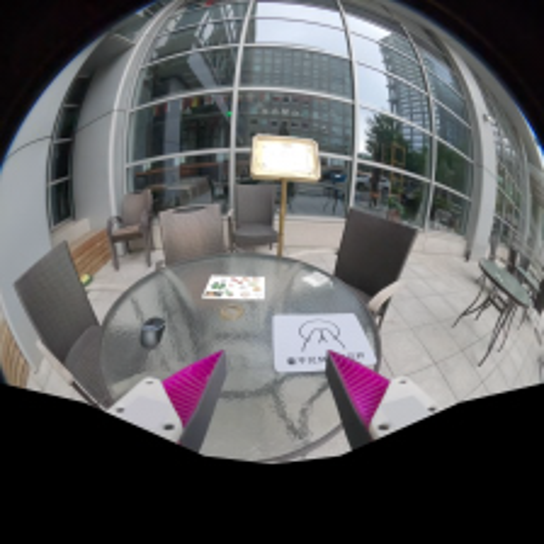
measured depth of the white sheet at <321, 338> ... 547 millimeters
pixel <217, 297> camera distance ... 706 millimeters
distance from the white sheet at <321, 338> to pixel <343, 163> ... 3066 millimeters
lens-to-pixel <307, 312> distance ... 654 millimeters
pixel <251, 346> depth beyond pixel <244, 384> ... 106 millimeters
viewer distance to pixel <110, 258> ... 2627 millimeters
pixel <110, 258> to pixel <346, 299> dist ... 3427 millimeters
lens-to-pixel <343, 163> distance ... 2821 millimeters
